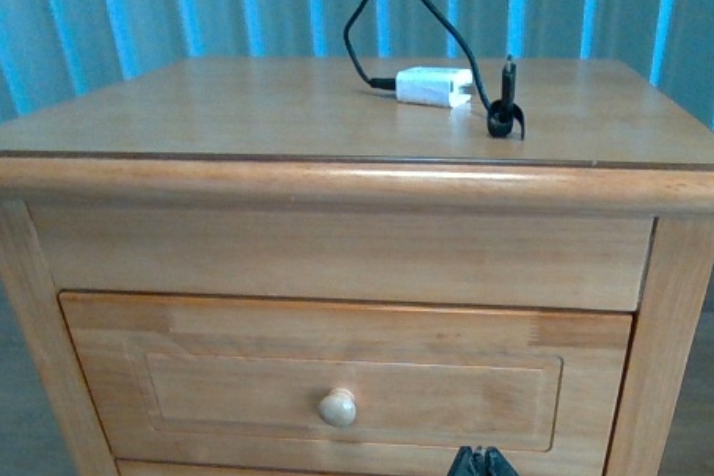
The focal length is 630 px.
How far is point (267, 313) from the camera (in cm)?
39.8
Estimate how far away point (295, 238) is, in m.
0.368
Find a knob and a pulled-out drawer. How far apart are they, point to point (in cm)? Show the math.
Knob: at (336, 407), depth ~ 41.2 cm
Pulled-out drawer: at (305, 385), depth ~ 42.6 cm
Offset across the image ~ 2.7 cm
Depth offset = 42.6 - 41.2 = 1.4 cm
Distance = sqrt(offset across the image**2 + depth offset**2) = sqrt(2.7**2 + 1.4**2) = 3.0 cm
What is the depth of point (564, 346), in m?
0.389
